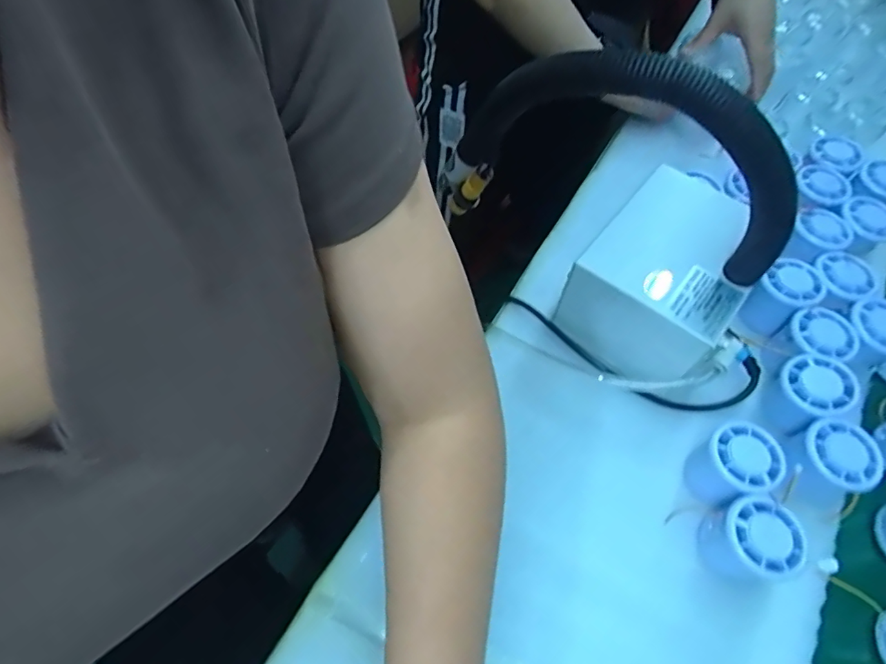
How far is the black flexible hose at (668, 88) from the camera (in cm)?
38.6
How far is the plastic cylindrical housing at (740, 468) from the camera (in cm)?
41.6
